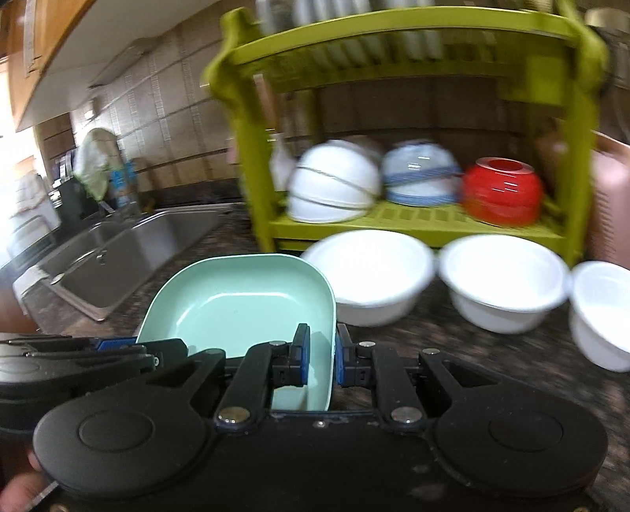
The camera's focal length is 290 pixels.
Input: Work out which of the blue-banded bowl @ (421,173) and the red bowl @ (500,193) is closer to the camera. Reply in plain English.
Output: Of the blue-banded bowl @ (421,173) and the red bowl @ (500,193), the camera is closer to the red bowl.
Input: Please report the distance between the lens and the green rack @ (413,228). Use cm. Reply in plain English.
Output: Relative to the camera, the green rack @ (413,228) sits at a depth of 34.9 cm.
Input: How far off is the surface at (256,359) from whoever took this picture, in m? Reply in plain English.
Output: The surface at (256,359) is at a depth of 0.085 m.
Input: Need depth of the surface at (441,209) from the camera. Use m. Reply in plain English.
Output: The range from the camera to the surface at (441,209) is 0.388 m.
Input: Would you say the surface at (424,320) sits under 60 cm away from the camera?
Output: yes
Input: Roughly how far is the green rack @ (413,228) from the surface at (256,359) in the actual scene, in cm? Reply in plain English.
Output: The distance from the green rack @ (413,228) to the surface at (256,359) is 30.3 cm.
